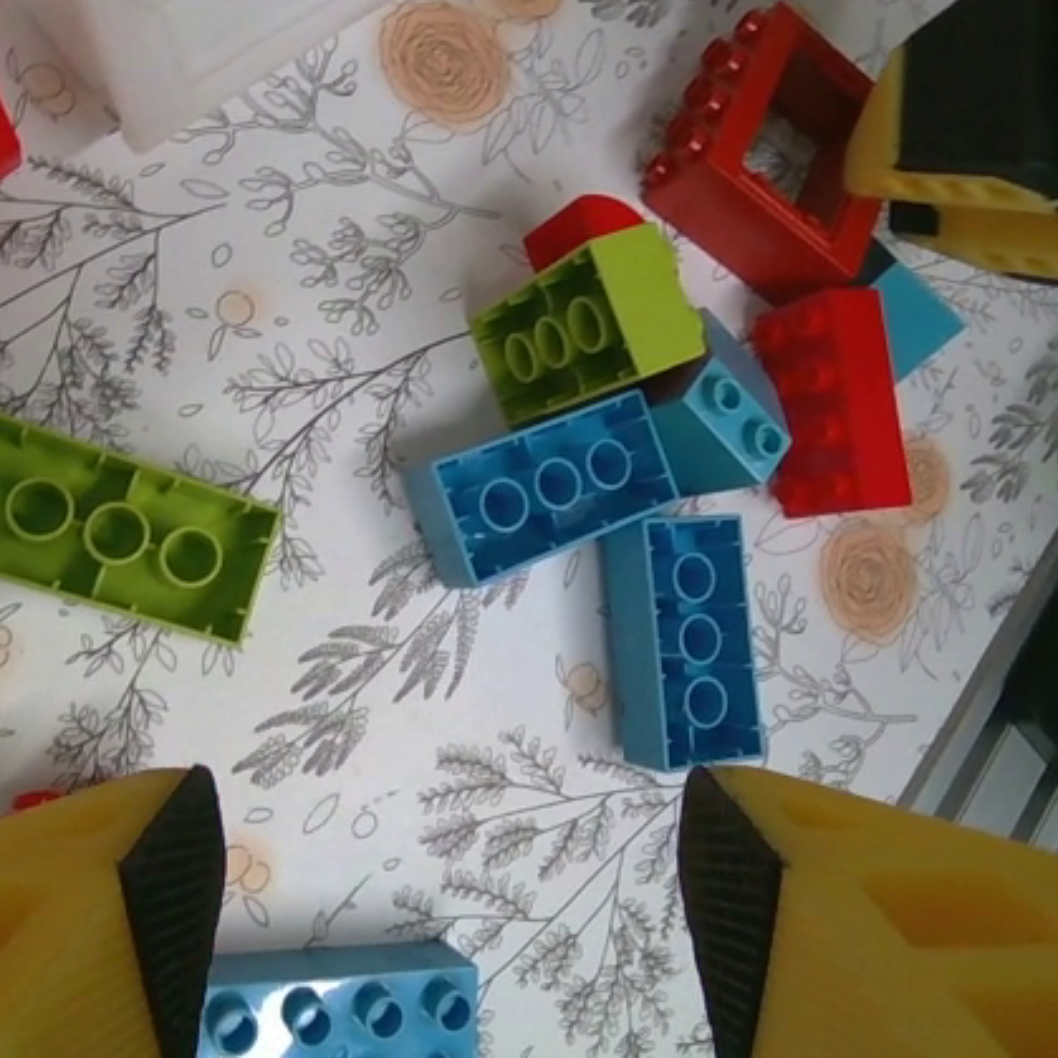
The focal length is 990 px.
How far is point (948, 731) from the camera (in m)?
0.311
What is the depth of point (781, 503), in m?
0.297
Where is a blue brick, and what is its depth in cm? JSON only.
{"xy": [337, 1013], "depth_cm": 20.6}
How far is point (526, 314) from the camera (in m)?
0.250
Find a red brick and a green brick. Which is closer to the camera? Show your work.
Red brick: at (834, 402), depth: about 27.7 cm
Green brick: at (109, 529), depth: about 20.7 cm
Compare the depths: 20.7 < 27.7
Closer: green brick
